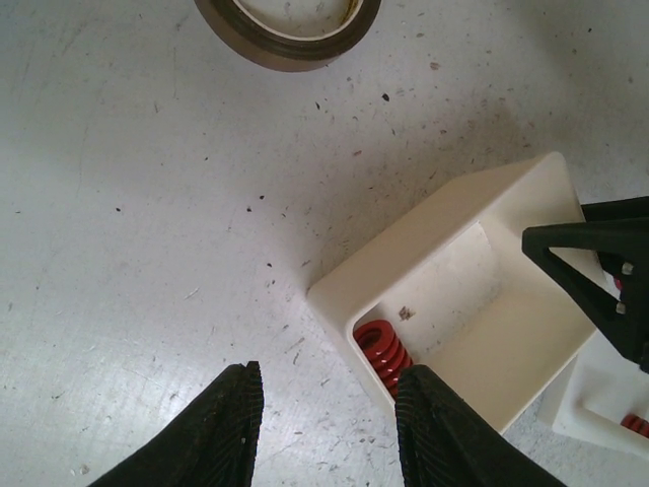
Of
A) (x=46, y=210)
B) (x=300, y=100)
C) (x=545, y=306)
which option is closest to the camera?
(x=46, y=210)

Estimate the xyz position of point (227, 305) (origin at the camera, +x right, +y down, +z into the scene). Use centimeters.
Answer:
(-5.6, 3.1, 21.3)

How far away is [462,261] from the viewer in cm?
26.7

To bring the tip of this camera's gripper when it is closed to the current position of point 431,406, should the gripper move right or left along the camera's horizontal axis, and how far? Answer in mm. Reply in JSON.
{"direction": "right", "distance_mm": 17}

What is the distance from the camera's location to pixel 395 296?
0.251 m

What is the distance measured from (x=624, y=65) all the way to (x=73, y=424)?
451mm

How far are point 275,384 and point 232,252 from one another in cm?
8.2

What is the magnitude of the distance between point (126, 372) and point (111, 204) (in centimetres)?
8.4

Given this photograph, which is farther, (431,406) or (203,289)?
(203,289)

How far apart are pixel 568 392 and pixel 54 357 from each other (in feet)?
1.139

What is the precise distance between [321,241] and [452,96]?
12.8 centimetres

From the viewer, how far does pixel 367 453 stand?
259mm

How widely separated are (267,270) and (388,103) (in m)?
0.122

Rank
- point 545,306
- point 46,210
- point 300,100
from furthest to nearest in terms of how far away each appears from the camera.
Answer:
1. point 545,306
2. point 300,100
3. point 46,210

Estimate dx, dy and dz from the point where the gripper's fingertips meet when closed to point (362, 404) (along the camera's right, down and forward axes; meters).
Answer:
(0.020, 0.067, 0.159)

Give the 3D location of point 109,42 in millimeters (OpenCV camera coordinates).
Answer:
(-101, -94, 178)

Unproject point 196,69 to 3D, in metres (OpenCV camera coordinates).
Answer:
(-0.066, -0.088, 0.193)

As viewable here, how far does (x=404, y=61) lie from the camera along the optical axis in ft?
0.776

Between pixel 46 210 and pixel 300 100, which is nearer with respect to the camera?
pixel 46 210

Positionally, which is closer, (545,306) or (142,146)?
(142,146)

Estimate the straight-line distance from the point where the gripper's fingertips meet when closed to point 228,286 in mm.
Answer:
129

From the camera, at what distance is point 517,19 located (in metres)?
0.270

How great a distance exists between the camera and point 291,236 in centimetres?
22.1

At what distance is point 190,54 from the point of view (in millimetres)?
191

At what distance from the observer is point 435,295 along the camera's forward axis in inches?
10.34

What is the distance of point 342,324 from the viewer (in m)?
0.164

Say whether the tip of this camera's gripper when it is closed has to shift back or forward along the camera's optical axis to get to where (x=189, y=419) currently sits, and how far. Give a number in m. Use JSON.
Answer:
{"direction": "back", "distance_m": 0.032}
